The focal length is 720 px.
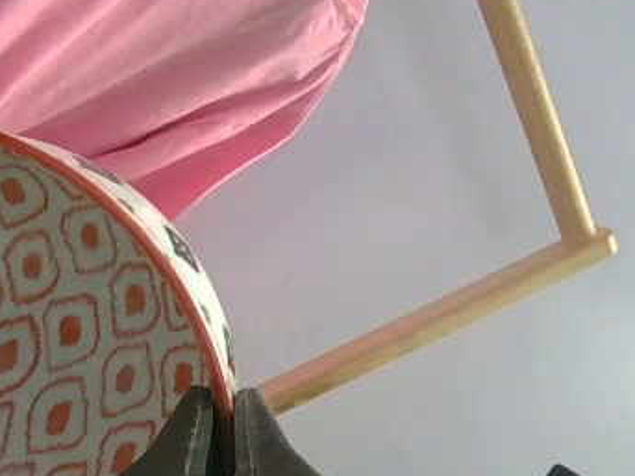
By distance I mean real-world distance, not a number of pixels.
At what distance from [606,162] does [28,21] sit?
1.964 ft

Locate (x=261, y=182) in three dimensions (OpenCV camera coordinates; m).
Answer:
(-0.057, -0.054, 0.724)

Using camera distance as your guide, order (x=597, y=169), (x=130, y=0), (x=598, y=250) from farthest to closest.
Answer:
(x=597, y=169) > (x=598, y=250) > (x=130, y=0)

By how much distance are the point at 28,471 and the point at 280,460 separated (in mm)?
92

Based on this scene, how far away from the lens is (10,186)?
154 millimetres

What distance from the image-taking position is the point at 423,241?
2.507 ft

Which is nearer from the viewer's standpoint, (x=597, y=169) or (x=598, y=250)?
(x=598, y=250)

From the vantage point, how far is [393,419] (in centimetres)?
79.7

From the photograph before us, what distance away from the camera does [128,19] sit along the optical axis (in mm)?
556

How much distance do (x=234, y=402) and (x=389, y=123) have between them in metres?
0.631

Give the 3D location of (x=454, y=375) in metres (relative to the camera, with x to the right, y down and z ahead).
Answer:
(0.150, 0.152, 0.804)

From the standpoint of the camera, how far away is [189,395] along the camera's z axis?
0.135 metres

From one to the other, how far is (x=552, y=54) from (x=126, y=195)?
0.714 m

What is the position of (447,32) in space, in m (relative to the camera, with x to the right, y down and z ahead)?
(0.123, -0.198, 0.738)

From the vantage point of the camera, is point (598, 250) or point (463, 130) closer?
point (598, 250)

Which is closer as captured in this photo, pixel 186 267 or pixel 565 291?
pixel 186 267

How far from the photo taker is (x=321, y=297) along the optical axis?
0.753 metres

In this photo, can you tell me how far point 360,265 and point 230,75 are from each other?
0.238 m

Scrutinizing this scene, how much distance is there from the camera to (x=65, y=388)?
16.4 centimetres

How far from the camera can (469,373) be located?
2.647 feet

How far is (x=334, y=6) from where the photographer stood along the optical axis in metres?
0.639

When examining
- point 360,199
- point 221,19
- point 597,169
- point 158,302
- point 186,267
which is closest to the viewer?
point 186,267

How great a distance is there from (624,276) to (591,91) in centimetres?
20.5
